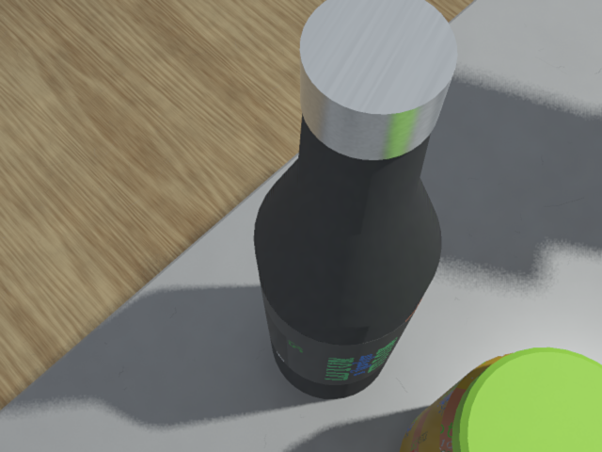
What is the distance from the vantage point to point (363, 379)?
292 mm

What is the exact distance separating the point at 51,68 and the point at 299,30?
0.44 metres

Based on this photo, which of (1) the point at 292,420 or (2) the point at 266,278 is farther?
(1) the point at 292,420

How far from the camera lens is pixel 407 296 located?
19.8cm

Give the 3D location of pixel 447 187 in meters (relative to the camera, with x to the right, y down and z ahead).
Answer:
(0.082, -0.021, 0.373)

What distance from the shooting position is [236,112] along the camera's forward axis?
3.647 feet

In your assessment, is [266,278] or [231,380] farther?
[231,380]

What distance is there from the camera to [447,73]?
12.4 cm

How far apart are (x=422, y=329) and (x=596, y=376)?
0.14 m

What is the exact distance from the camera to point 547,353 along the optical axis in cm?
20.8

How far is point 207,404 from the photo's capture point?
12.82 inches

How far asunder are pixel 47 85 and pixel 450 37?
112.6 cm

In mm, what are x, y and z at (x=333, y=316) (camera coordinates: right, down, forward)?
(10, 27, 197)

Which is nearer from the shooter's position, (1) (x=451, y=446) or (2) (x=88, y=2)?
(1) (x=451, y=446)

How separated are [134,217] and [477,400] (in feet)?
2.93

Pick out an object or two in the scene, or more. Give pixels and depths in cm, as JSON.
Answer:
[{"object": "bottle", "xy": [355, 194], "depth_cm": 15.1}]

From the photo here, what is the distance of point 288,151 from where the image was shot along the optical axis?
42.60 inches

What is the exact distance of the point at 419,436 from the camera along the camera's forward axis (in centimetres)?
25.9
